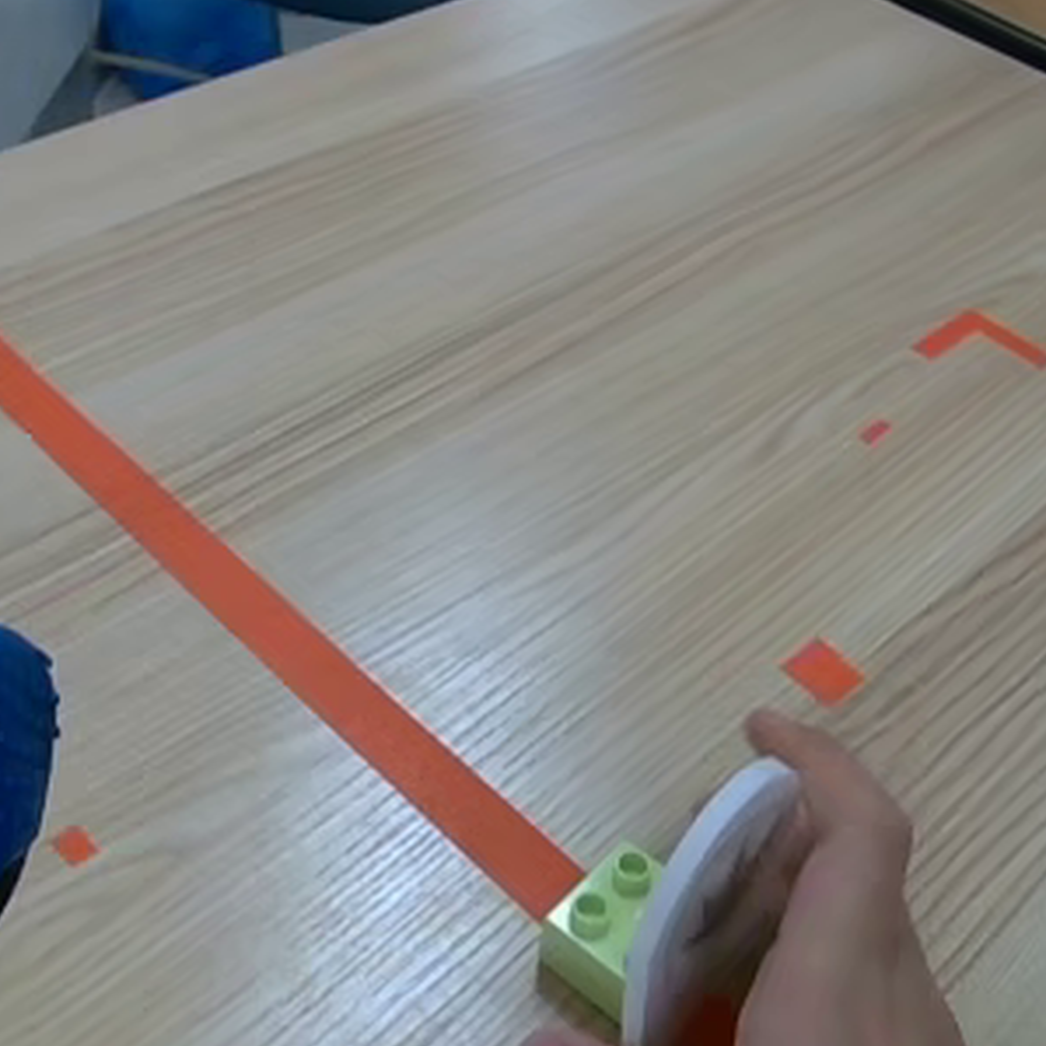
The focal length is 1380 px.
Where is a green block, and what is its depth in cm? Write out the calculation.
Location: (592, 925)
Opposite edges: (577, 988), (615, 849)
Size in pixels = sqrt((615 - 577)^2 + (988 - 849)^2) = 144 px
True size: about 3.4 cm
Depth = focal length * true size / size in pixels = 1380 * 3.4 / 144 = 32.6 cm
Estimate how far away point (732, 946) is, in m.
0.326
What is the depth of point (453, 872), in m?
0.356
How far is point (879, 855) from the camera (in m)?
0.291
